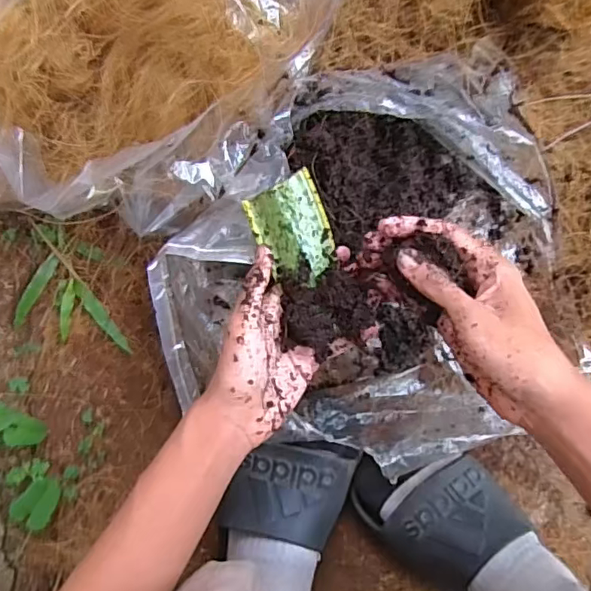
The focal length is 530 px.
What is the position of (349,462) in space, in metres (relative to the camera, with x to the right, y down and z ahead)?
(0.048, 0.155, 0.495)

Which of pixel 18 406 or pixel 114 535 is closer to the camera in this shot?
pixel 114 535

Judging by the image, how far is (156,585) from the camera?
1.122ft

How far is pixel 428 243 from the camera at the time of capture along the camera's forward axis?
387 millimetres

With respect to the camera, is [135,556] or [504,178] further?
[504,178]

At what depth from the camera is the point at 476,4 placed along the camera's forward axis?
479 millimetres

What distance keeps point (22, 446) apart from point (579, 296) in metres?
0.556

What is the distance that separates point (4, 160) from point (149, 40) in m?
0.141

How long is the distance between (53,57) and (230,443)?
0.980 feet

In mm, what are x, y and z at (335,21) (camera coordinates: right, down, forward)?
(33, -243, 483)

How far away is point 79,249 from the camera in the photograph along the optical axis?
507 mm

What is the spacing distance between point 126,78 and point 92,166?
0.074 metres

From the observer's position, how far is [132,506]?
35.0cm

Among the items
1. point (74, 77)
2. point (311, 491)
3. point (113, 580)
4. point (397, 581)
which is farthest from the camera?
point (397, 581)

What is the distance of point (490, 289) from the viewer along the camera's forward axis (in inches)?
14.57

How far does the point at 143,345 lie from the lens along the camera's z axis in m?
0.517

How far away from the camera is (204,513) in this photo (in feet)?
1.230

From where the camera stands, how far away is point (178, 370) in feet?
1.635

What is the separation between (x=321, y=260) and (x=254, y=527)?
24.7 cm

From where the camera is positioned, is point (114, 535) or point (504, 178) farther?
point (504, 178)

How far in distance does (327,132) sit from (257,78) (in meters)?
0.078

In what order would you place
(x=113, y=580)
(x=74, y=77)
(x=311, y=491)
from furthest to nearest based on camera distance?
1. (x=311, y=491)
2. (x=74, y=77)
3. (x=113, y=580)

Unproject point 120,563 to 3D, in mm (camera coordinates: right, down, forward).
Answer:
(-115, 174, 334)
